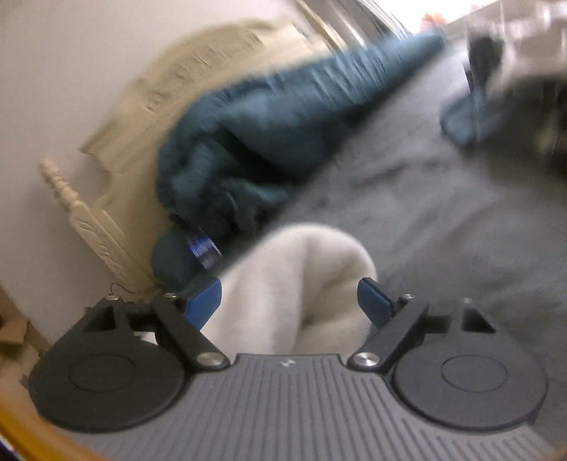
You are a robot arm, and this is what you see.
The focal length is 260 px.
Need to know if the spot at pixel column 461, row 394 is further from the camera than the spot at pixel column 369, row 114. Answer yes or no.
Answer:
No
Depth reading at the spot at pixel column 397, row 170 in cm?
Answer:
The depth is 45.4 centimetres.
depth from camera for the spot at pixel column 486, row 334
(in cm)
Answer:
Depth: 5.6 centimetres.
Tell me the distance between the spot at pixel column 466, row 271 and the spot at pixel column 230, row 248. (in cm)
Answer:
I'd say 62.8 centimetres.
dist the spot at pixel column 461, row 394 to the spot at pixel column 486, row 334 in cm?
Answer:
Estimated: 2.5 centimetres.
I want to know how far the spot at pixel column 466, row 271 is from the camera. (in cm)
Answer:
Roughly 19.2 centimetres.
